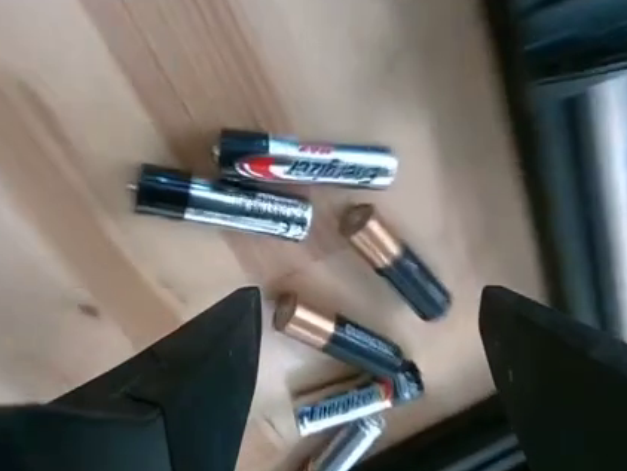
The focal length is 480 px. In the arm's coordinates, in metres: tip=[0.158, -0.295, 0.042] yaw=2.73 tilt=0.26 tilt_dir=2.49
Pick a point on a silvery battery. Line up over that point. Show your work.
Silvery battery: pixel (327, 467)
Where the gripper would land: (325, 219)
Error right in the picture ≈ -0.001 m
Error up in the picture ≈ -0.102 m
Picture right, in the arm's axes = (cos(yaw), sin(yaw)) = (cos(2.73), sin(2.73)) = (-0.916, 0.400)
Picture up, in the arm's axes = (-sin(yaw), cos(yaw)) = (-0.400, -0.916)
Move = error right · picture right + error up · picture up = -0.001 · (-0.916, 0.400) + (-0.102) · (-0.400, -0.916) = (0.042, 0.093) m
Goal = tip + move = (0.158, -0.295) + (0.042, 0.093) = (0.200, -0.202) m
Distance to move = √(0.042² + 0.093²) = 0.102 m
Lined up already (within 0.02 m)? 0.102 ≥ 0.02, so no
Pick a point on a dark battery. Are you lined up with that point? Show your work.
Dark battery: pixel (324, 332)
Where the gripper would land: (325, 219)
Error right in the picture ≈ -0.003 m
Error up in the picture ≈ -0.035 m
Picture right, in the arm's axes = (cos(yaw), sin(yaw)) = (cos(2.73), sin(2.73)) = (-0.916, 0.400)
Picture up, in the arm's axes = (-sin(yaw), cos(yaw)) = (-0.400, -0.916)
Move = error right · picture right + error up · picture up = -0.003 · (-0.916, 0.400) + (-0.035) · (-0.400, -0.916) = (0.017, 0.031) m
Goal = tip + move = (0.158, -0.295) + (0.017, 0.031) = (0.175, -0.264) m
Distance to move = √(0.017² + 0.031²) = 0.035 m
Lined up (within 0.02 m)? 0.035 ≥ 0.02, so no
